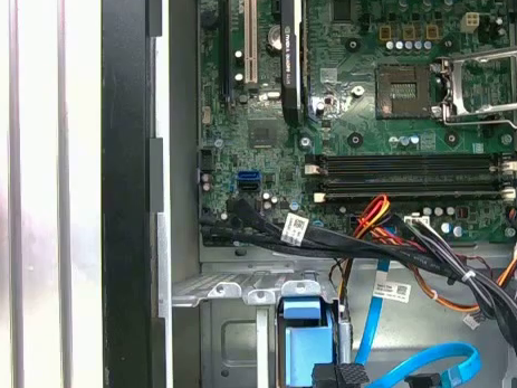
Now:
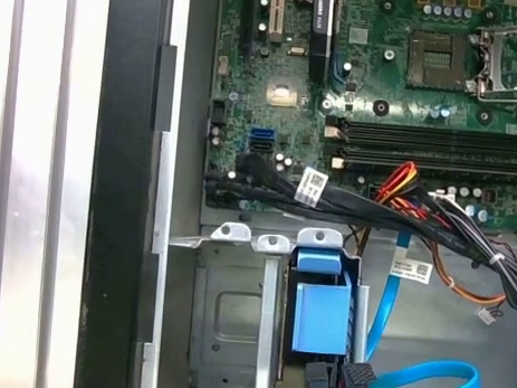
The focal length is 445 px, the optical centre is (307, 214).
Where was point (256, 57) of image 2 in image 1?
[236, 104]
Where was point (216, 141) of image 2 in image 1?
[206, 187]
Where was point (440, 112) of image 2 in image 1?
[410, 139]
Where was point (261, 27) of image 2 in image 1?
[238, 77]
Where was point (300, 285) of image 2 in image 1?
[288, 330]
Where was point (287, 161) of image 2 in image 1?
[273, 199]
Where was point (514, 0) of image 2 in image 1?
[469, 28]
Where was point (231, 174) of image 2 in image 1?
[224, 216]
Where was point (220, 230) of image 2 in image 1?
[215, 289]
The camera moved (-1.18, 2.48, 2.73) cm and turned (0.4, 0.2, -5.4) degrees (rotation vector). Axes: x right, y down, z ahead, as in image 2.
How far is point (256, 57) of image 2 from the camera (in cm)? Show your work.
Match in image 1: (236, 104)
Lens distortion: small
Corrected for the turn = (236, 104) rotated by (-0.4, -0.2, 5.4) degrees = (245, 101)
Parallax in y = 101 - 57 = 44 px
Pixels from centre = 101 - 214 = -113 px
Depth = (focal length * move down - pixels from centre * move ahead) / parallax = (445 * 2.48 - (-113) * 2.73) / 44 = (1103.6 - (-308.49)) / 44 = 1412.09 / 44 = 32.1 cm
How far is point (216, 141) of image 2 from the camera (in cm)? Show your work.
Match in image 1: (206, 187)
Lens distortion: small
Corrected for the turn = (206, 187) rotated by (-0.4, -0.2, 5.4) degrees = (207, 181)
Parallax in y = 181 - 141 = 40 px
Pixels from centre = 181 - 214 = -33 px
Depth = (focal length * move down - pixels from centre * move ahead) / parallax = (445 * 2.48 - (-33) * 2.73) / 40 = (1103.6 - (-90.09)) / 40 = 1193.69 / 40 = 29.8 cm
